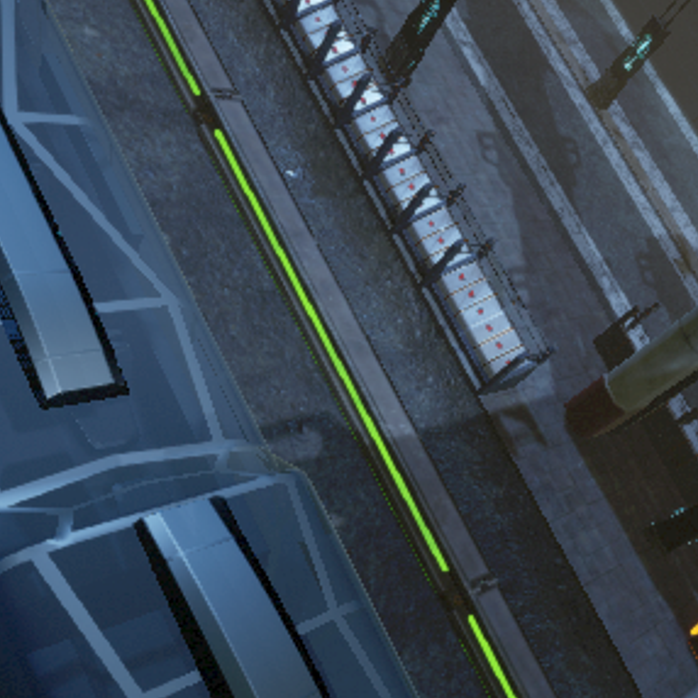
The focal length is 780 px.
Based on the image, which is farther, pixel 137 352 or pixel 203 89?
pixel 203 89

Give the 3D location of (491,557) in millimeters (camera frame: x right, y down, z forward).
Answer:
(2534, 3697, 13156)

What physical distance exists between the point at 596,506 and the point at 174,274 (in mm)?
8432

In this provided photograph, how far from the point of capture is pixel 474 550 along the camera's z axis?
12426 millimetres

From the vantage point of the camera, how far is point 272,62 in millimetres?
17063

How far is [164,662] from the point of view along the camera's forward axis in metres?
6.00

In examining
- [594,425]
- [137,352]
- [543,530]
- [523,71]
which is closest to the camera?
[137,352]

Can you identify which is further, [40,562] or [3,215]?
[3,215]

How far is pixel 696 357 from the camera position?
1258 cm

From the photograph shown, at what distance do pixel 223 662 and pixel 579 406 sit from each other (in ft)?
37.3

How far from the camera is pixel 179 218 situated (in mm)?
14570

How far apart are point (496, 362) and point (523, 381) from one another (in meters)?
1.04

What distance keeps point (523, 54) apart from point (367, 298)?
410 inches

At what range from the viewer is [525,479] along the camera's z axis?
1339 cm

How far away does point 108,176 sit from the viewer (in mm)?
7329

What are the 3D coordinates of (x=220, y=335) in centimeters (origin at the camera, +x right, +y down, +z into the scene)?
(-204, -9, 1352)

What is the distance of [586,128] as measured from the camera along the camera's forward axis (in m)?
21.7

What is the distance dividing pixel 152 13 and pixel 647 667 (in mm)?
15213

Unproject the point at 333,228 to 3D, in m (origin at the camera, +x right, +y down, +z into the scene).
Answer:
(-0.20, -2.13, 15.76)

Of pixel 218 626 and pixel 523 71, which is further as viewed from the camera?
pixel 523 71

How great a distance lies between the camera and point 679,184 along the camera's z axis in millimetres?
22855

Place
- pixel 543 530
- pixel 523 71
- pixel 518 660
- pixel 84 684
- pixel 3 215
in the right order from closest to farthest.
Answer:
pixel 84 684 → pixel 3 215 → pixel 518 660 → pixel 543 530 → pixel 523 71

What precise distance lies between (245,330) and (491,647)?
22.0ft
